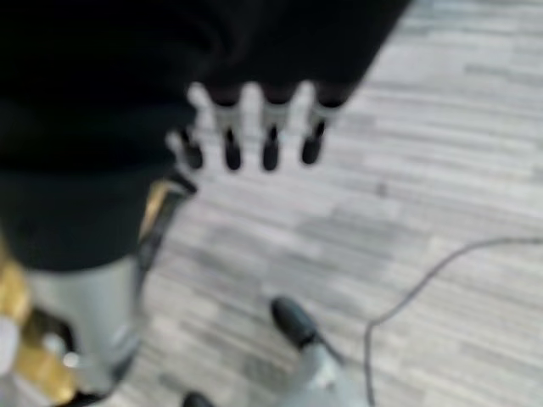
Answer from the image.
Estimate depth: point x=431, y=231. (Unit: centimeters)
58.2 cm.

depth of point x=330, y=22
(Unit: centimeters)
8.3 cm.

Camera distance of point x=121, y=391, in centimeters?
62.8 cm.

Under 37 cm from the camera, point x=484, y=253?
No.

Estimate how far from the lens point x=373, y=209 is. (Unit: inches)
24.8 in.

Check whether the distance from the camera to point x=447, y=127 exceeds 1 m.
No.

